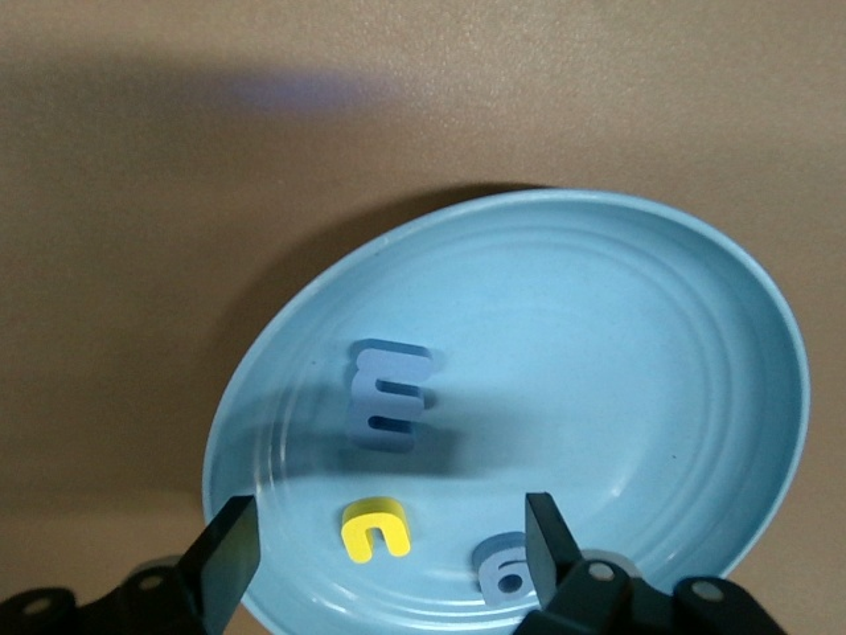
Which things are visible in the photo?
The photo shows a blue plate, a blue piece shaped like the letter m, a yellow arch-shaped piece, a light blue piece shaped like a 6 or a 9, a brown surface and two black gripper jaws.
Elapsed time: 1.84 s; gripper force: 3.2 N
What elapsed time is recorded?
The recorded elapsed time is 1.84 s.
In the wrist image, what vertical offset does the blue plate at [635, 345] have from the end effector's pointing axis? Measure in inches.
1.9 inches up
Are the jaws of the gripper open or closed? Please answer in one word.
Open.
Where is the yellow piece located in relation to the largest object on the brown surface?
The yellow piece is on the blue plate.
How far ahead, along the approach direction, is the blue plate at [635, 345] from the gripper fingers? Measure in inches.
0.6 inches
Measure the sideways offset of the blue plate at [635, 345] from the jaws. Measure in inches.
3.3 inches right
